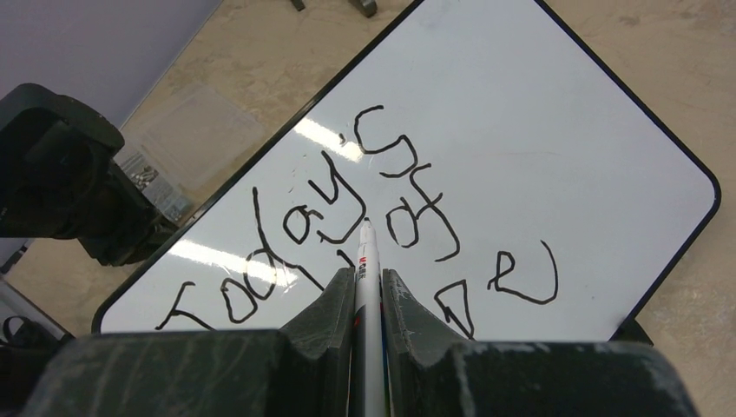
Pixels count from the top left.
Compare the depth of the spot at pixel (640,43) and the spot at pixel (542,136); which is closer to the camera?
spot at pixel (542,136)
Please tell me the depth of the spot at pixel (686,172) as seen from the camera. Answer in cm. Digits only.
31
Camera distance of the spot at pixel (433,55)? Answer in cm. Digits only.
29
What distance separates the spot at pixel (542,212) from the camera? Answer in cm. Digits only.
29
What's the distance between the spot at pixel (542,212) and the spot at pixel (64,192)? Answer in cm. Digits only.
38
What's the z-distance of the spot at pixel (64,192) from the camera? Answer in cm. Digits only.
30
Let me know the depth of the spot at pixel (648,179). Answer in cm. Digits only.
31
